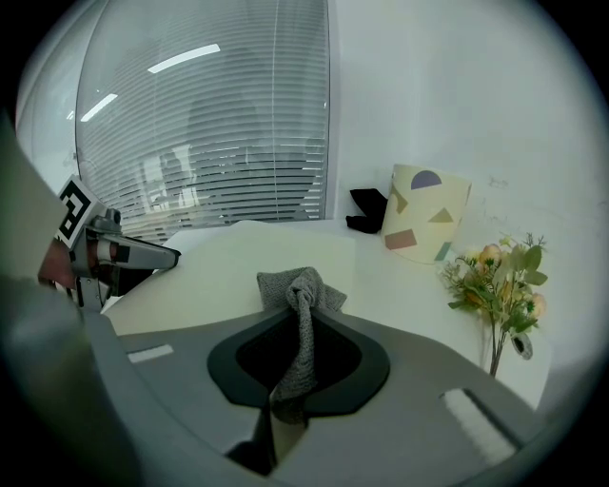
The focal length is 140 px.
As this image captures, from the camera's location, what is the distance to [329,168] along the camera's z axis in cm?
38.2

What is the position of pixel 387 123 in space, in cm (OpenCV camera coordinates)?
(24.4, -35.0, 32.0)

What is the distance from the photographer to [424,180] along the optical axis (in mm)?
194

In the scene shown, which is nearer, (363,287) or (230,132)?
(363,287)

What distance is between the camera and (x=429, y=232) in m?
0.220

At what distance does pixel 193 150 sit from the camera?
32.2cm

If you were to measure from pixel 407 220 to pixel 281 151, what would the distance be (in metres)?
0.371

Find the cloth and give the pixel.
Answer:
(299, 284)

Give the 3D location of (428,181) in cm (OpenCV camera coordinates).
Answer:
(21.0, -10.1, 19.0)

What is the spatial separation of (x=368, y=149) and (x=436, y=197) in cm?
25.7

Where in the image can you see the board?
(228, 262)

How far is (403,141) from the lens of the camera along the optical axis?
13.58 inches

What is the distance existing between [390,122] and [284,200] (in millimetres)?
415

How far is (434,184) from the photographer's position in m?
0.184

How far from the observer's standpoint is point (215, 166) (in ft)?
1.185

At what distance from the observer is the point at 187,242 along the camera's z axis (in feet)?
1.061

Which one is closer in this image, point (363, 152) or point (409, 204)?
point (409, 204)

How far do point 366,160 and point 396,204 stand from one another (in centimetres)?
19.7

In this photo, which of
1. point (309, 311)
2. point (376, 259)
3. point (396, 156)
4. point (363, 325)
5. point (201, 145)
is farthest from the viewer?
point (396, 156)
